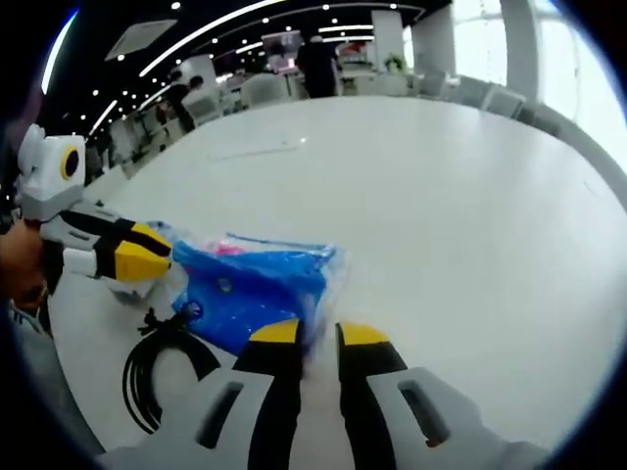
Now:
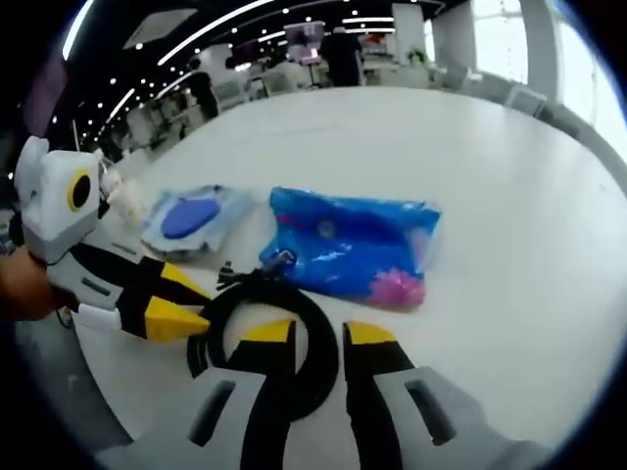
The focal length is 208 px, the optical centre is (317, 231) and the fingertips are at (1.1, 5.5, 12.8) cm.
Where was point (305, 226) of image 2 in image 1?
[207, 280]
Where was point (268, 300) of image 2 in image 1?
[184, 348]
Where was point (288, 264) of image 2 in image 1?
[196, 316]
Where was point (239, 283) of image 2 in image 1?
[158, 331]
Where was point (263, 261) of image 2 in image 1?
[176, 311]
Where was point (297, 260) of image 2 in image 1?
[203, 313]
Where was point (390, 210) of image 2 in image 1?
[278, 267]
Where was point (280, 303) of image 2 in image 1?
[191, 353]
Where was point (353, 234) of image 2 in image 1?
[247, 290]
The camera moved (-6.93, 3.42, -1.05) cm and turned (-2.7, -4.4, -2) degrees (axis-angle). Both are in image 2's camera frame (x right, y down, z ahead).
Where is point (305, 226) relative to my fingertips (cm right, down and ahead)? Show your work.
Match in image 1: (207, 280)
Lens distortion: too large to triangulate
Depth ≈ 17.0 cm
Right of the camera = (x − centre x) × depth ÷ focal length = (305 − 317) × 17.0 ÷ 208 = -1.0 cm
Down from the camera = (y − centre y) × depth ÷ focal length = (226 − 231) × 17.0 ÷ 208 = -0.4 cm
From the fingertips = (right, down, depth) − fingertips = (-1.0, -0.4, 17.0) − (1.1, 5.5, 12.8) = (-2.1, -5.9, 4.2) cm
Between the fingers? no
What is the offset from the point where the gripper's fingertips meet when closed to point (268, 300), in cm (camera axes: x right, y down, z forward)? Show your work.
Match in image 1: (184, 348)
Lens distortion: too large to triangulate
Depth ≈ 14.9 cm
Right of the camera ≈ -3.7 cm
Down from the camera ≈ 5.2 cm
From the fingertips = (right, down, depth) − fingertips = (-3.7, 5.2, 14.9) − (1.1, 5.5, 12.8) = (-4.8, -0.3, 2.1) cm
Between the fingers? no
